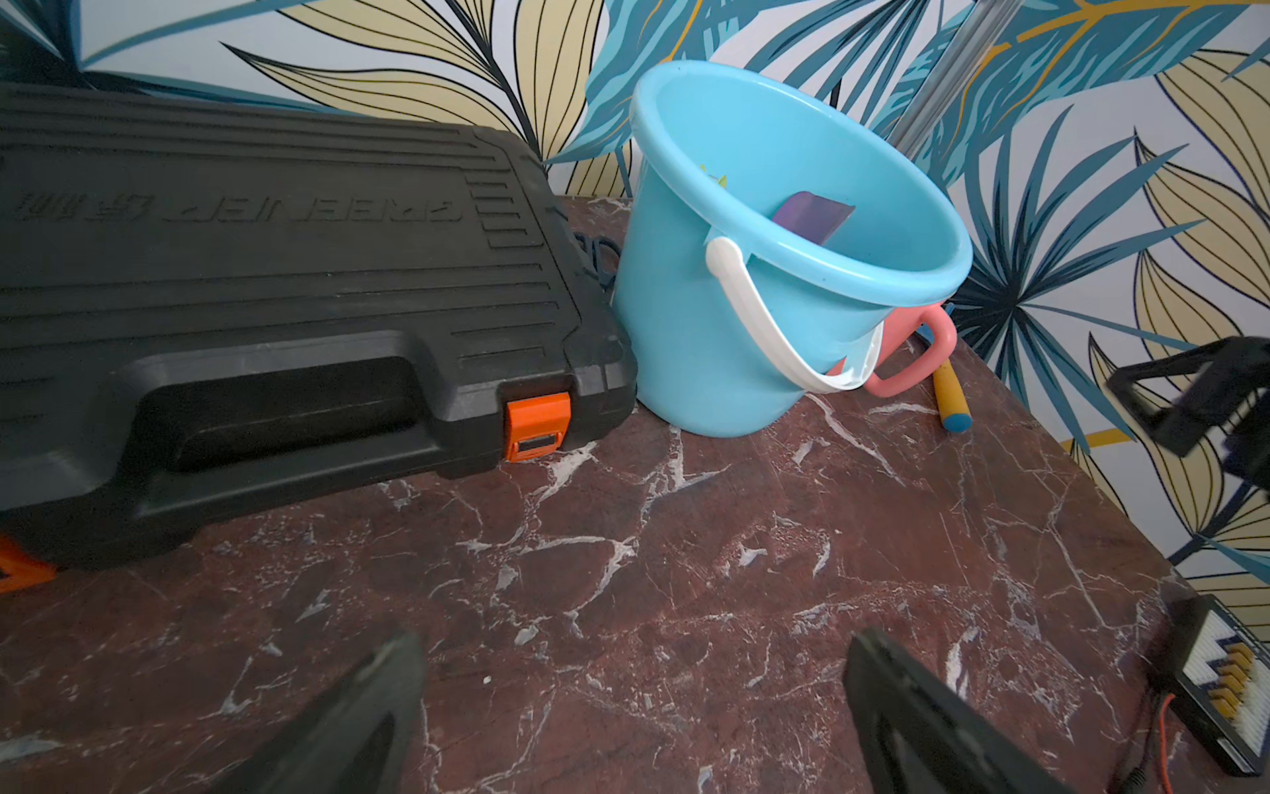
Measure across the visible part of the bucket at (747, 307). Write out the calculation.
Physical span ≈ 19.2 cm
Opposite edges: (626, 241), (967, 273)
Apparent span = √((967 - 626)² + (273 - 241)²) = 342 px
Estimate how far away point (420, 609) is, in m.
0.237
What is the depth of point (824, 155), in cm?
34.5
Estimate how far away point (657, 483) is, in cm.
32.4
